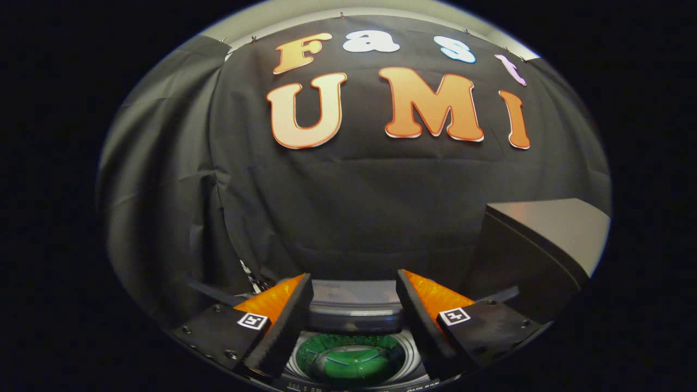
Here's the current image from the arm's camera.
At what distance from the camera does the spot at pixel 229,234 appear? 65.3 cm, roughly.
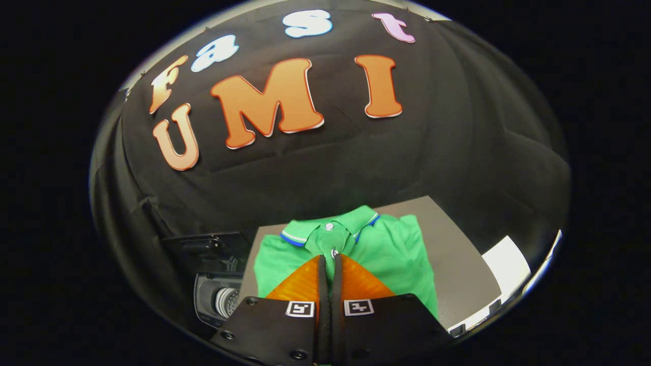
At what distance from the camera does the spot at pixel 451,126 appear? 57.3 cm, roughly.
